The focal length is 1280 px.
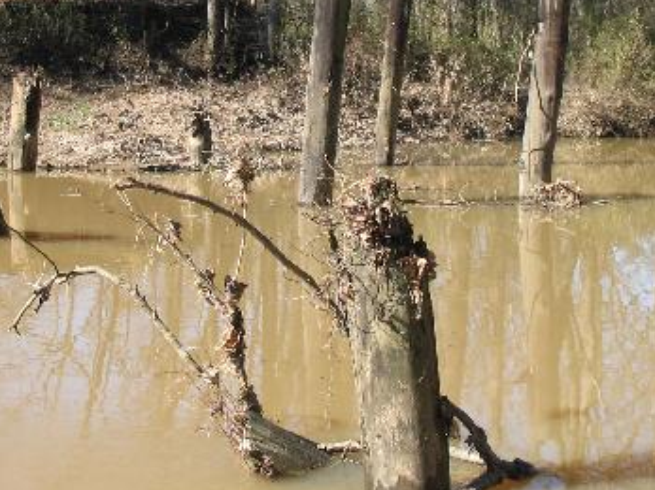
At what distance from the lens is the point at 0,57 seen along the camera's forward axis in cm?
2036

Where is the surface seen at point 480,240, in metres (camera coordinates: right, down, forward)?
(1.27, -0.05, 10.87)

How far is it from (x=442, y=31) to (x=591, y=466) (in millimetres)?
14325

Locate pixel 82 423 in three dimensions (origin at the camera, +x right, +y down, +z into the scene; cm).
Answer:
(-116, 84, 606)

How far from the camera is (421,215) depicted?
476 inches

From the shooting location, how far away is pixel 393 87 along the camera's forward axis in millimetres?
13484

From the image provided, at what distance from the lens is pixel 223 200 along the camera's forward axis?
12.8 meters

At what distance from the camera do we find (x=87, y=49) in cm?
2080

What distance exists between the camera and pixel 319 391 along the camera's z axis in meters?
6.70

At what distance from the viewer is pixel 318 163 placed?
11478 mm

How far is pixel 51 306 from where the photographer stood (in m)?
8.23

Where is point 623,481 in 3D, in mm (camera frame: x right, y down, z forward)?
(1220, 971, 5502)

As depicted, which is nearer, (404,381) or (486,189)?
(404,381)

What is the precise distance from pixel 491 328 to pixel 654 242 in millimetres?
3764

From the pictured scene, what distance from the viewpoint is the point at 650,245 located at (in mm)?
11103

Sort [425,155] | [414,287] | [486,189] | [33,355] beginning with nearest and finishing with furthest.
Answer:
[414,287]
[33,355]
[486,189]
[425,155]

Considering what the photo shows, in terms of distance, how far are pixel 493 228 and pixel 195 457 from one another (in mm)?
6207

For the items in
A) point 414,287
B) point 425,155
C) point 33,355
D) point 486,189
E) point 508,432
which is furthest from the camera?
point 425,155

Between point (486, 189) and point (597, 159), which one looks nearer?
point (486, 189)

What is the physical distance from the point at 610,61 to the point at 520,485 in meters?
14.3

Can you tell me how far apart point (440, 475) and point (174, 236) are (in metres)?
1.51

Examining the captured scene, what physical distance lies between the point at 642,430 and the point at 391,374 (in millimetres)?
1905

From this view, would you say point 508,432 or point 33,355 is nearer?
point 508,432
